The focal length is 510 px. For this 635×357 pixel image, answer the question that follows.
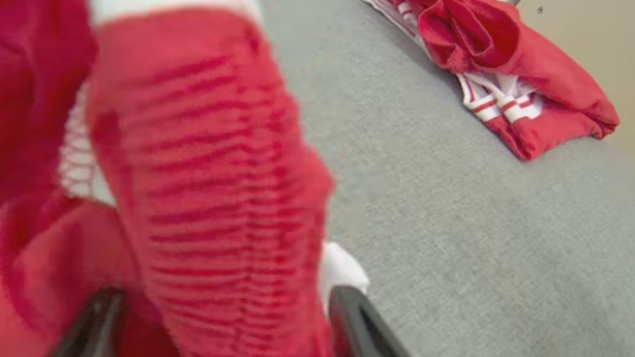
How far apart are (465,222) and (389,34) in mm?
186

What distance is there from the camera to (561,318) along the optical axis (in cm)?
25.9

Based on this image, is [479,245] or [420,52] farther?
[420,52]

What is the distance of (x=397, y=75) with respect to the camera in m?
0.350

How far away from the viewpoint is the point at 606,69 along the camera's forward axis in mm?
1277

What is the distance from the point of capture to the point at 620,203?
1.306 ft

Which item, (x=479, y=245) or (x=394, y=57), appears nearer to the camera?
(x=479, y=245)

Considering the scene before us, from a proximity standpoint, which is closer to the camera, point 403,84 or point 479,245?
point 479,245

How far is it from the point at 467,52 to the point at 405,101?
0.237 feet

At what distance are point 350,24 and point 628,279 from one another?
238 mm

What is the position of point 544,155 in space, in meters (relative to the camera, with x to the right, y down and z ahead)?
(0.150, -0.013, 0.380)

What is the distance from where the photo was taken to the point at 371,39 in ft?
1.236

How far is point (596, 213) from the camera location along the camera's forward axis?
1.186 ft

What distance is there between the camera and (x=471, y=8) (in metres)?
0.374

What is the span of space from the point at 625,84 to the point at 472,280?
47.66 inches

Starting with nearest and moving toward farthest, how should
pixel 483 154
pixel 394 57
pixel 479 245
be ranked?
1. pixel 479 245
2. pixel 483 154
3. pixel 394 57

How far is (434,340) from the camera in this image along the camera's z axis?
0.197 meters

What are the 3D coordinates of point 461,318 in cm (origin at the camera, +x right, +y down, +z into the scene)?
(5.9, 5.8, 21.5)

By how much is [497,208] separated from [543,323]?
0.068 m

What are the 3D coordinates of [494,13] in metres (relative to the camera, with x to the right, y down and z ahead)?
(0.109, -0.101, 0.364)

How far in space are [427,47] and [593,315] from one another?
202 mm

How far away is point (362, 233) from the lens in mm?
215

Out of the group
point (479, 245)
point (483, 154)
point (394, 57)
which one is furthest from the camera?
point (394, 57)
